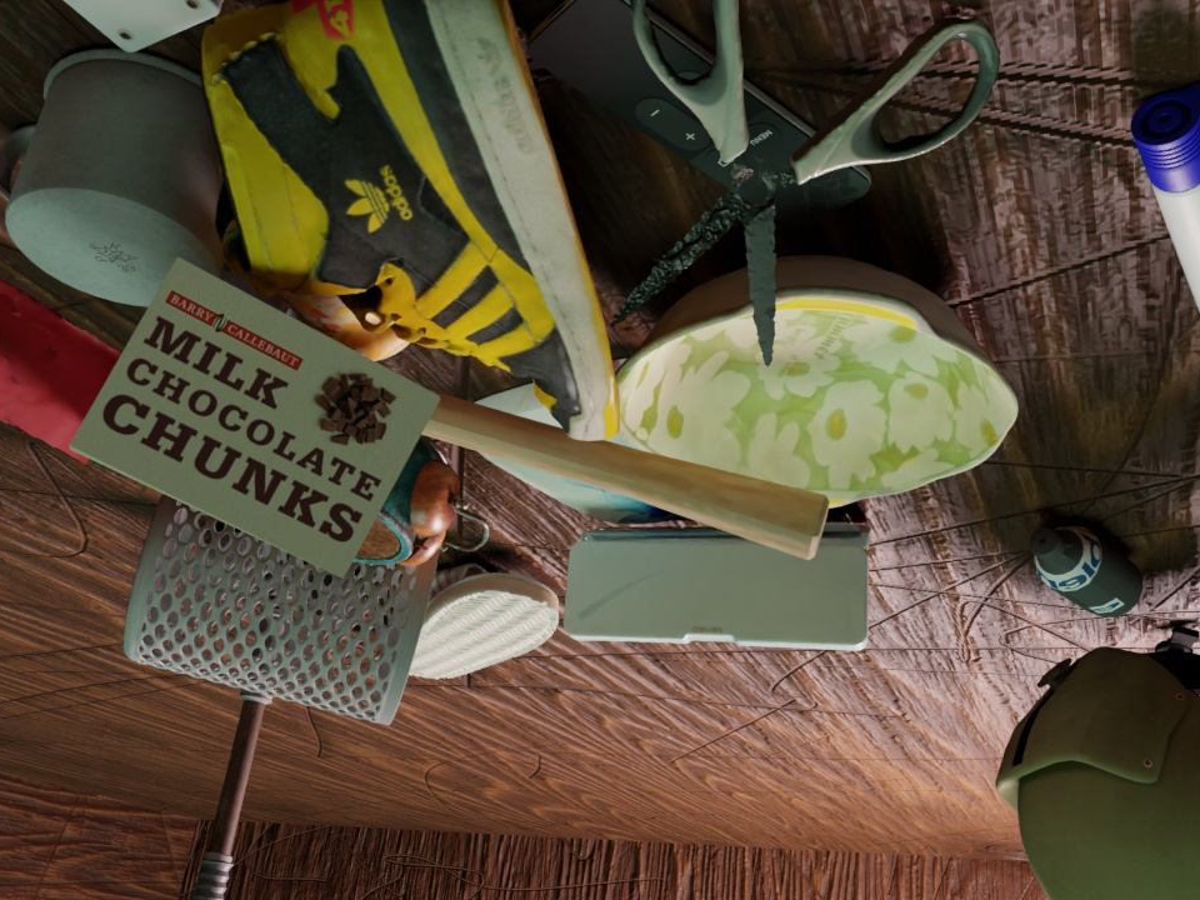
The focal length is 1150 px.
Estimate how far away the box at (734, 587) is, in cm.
76.9
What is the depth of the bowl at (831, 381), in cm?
55.6
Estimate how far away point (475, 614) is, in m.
0.990
